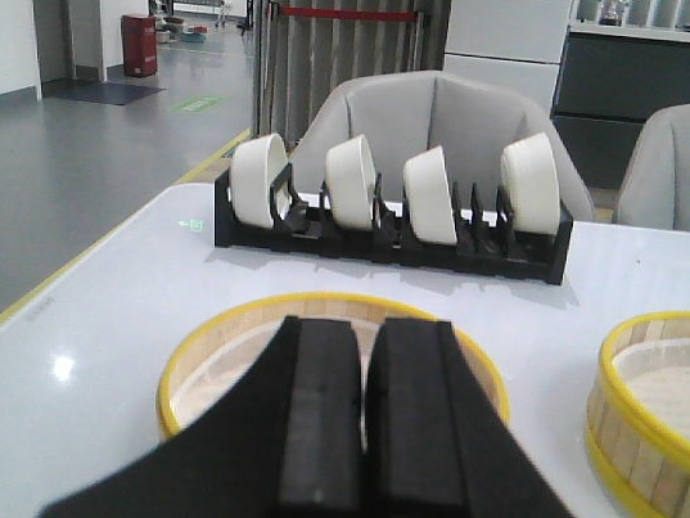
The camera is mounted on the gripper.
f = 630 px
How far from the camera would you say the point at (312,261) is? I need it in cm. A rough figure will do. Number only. 72
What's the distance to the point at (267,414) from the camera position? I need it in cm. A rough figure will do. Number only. 9
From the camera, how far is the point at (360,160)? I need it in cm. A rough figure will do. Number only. 71
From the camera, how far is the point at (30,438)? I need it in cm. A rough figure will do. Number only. 44
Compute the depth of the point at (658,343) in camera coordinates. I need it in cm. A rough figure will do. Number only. 52
